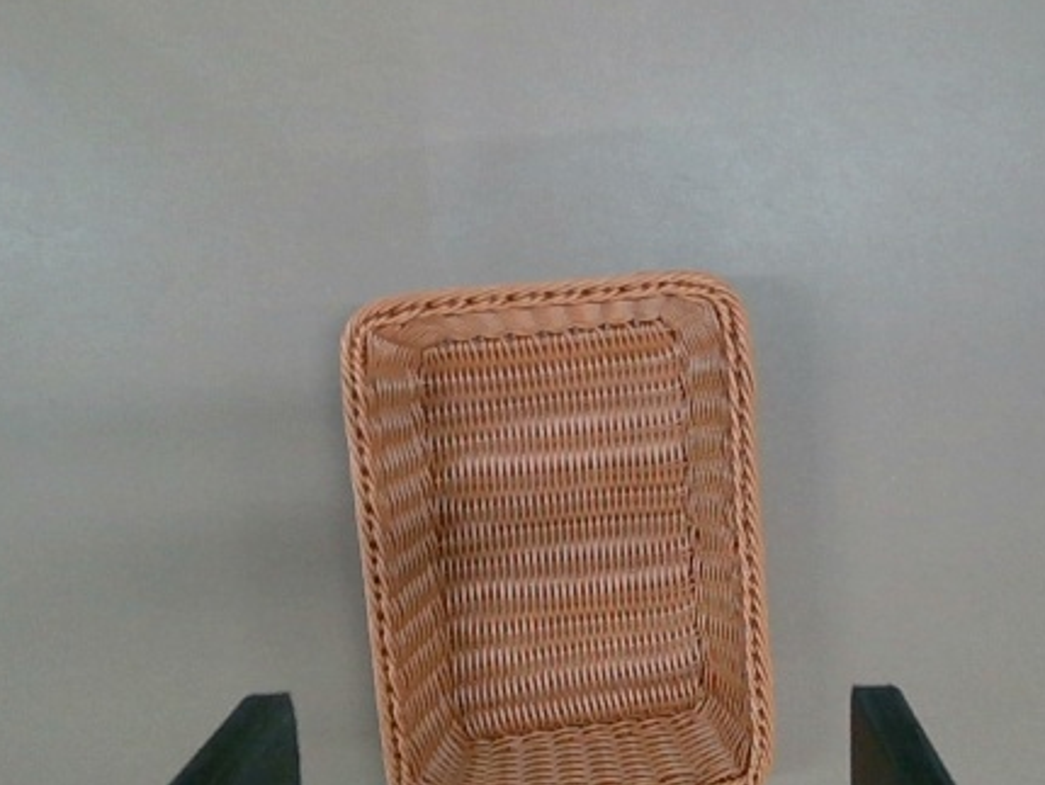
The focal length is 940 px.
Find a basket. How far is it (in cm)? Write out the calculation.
Location: (552, 438)
Opposite edges: (366, 569), (758, 535)
Size in pixels = sqrt((758 - 366)^2 + (569 - 535)^2) = 393 px
Physical size: about 24.2 cm
Depth = focal length * physical size / size in pixels = 940 * 24.2 / 393 = 57.9 cm
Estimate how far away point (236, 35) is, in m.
0.60
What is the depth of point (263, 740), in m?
0.14
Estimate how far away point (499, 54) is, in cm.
60.2
